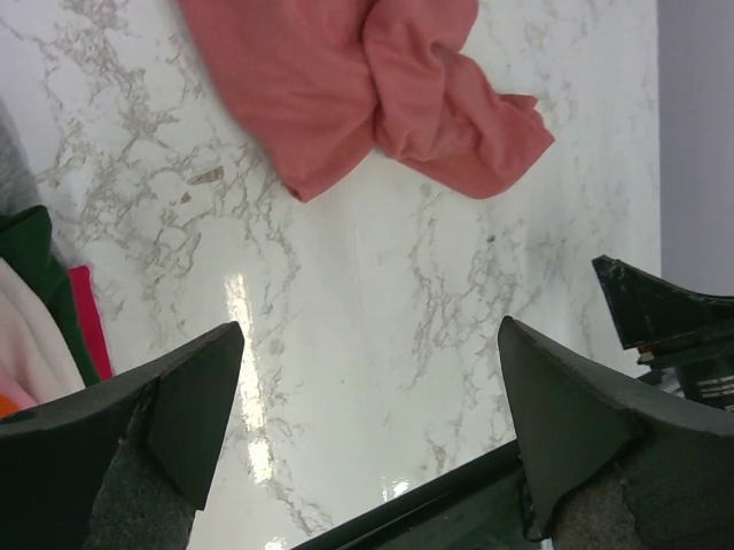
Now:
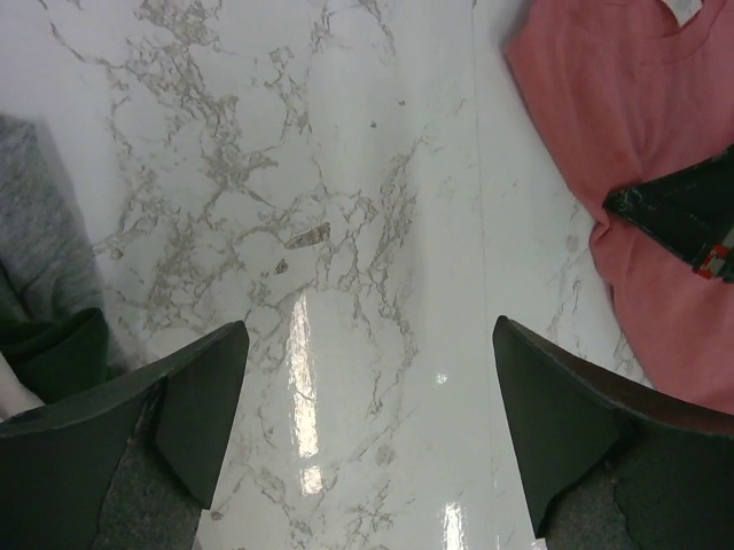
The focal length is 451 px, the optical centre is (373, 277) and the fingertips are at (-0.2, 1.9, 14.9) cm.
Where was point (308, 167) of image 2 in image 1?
[203, 124]
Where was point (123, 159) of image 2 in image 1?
[56, 113]
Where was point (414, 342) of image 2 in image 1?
[296, 260]
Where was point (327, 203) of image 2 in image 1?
[220, 151]
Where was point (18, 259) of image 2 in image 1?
out of view
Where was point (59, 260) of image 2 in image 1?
[10, 182]
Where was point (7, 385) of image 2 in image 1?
out of view
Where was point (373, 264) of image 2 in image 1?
[259, 198]
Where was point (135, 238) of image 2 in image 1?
[68, 172]
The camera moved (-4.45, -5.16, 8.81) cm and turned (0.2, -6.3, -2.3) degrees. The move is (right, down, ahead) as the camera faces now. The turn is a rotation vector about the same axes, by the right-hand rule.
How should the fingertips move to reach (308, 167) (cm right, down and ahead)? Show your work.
In image 1: (203, 124)
Lens distortion: small
Corrected for the turn = (203, 124) rotated by (-0.2, 6.3, 2.3) degrees = (264, 125)
Shift in x = 264 - 308 = -44 px
Pixels from centre = 264 - 373 = -109 px
Depth = (focal length * move right - pixels from centre * move ahead) / shift = (451 * (-4.45) - (-109) * 8.81) / (-44) = (-2006.95 - (-960.29)) / (-44) = -1046.66 / (-44) = 23.8 cm
Right of the camera = (x - centre x) * depth / focal length = (308 - 373) * 23.8 / 451 = -3.4 cm
Down from the camera = (y - centre y) * depth / focal length = (167 - 277) * 23.8 / 451 = -5.8 cm
From the fingertips = (right, down, depth) - fingertips = (-3.4, -5.8, 23.8) - (-0.2, 1.9, 14.9) = (-3.2, -7.7, 8.9) cm
Between the fingers? no
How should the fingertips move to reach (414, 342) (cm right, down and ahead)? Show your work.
In image 1: (296, 260)
Lens distortion: small
Corrected for the turn = (296, 260) rotated by (-0.2, 6.3, 2.3) degrees = (347, 260)
Shift in y = 260 - 342 = -82 px
Pixels from centre = 260 - 277 = -17 px
Depth = (focal length * move down - pixels from centre * move ahead) / shift = (451 * (-5.16) - (-17) * 8.81) / (-82) = (-2327.16 - (-149.77)) / (-82) = -2177.39 / (-82) = 26.6 cm
Right of the camera = (x - centre x) * depth / focal length = (414 - 373) * 26.6 / 451 = 2.4 cm
Down from the camera = (y - centre y) * depth / focal length = (342 - 277) * 26.6 / 451 = 3.8 cm
From the fingertips = (right, down, depth) - fingertips = (2.4, 3.8, 26.6) - (-0.2, 1.9, 14.9) = (2.6, 1.9, 11.7) cm
Between the fingers? no
